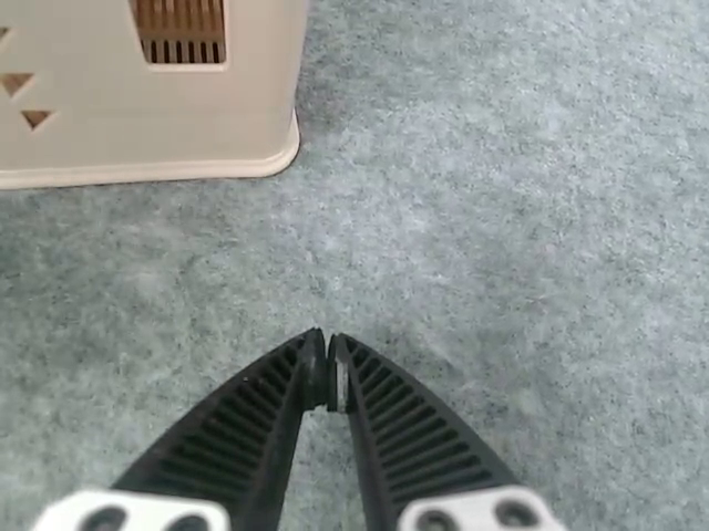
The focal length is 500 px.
(1) How far does the camera sit from the spot at <198, 53> in centimetres?
Solution: About 13.9 centimetres
(2) How far does the camera sit from the spot at <211, 341> in centimetres?
Solution: About 16.8 centimetres
(3) How far does the camera sit from the spot at <494, 89> in centimetres?
Solution: About 23.8 centimetres
(4) How far does the camera sit from the spot at <173, 486> in centimetres?
Solution: About 7.9 centimetres
(5) How far does the camera sit from the spot at <530, 38> in centimetres?
Solution: About 25.7 centimetres
(6) How far does the camera sit from the spot at <462, 302> in centimetres?
Solution: About 19.1 centimetres
(7) How long would a straight line from the spot at <198, 53> to the spot at <494, 89> be in centimetres?
Solution: About 14.8 centimetres
(8) Work out how far the spot at <453, 134> is from the camera's viewpoint. (in centimetres)
Solution: About 22.2 centimetres
